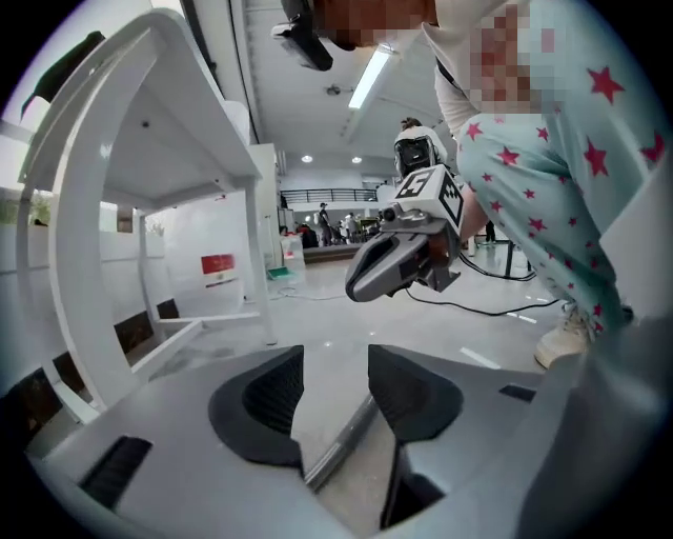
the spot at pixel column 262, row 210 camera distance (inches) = 75
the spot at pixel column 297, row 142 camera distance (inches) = 124
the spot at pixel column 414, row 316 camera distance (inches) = 19
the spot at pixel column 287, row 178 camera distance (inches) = 154
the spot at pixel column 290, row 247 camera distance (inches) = 73
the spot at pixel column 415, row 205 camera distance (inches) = 7
